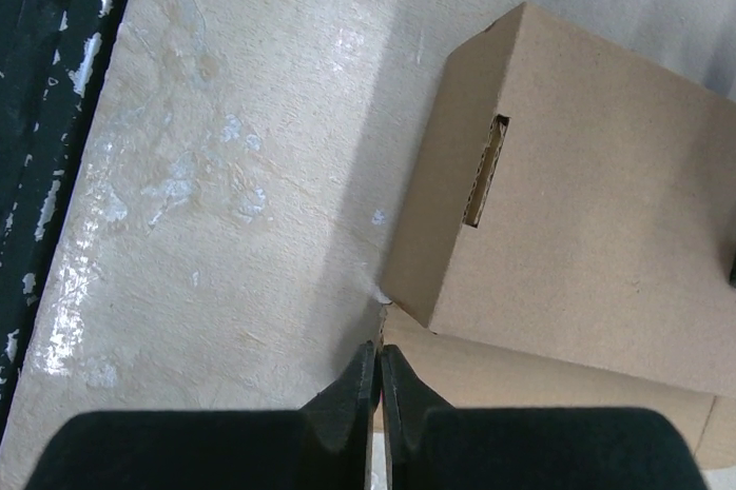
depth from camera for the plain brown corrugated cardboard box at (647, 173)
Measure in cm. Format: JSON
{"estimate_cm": 13.5}
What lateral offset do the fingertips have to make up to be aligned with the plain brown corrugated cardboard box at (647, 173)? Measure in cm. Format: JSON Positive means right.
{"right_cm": 8.0}
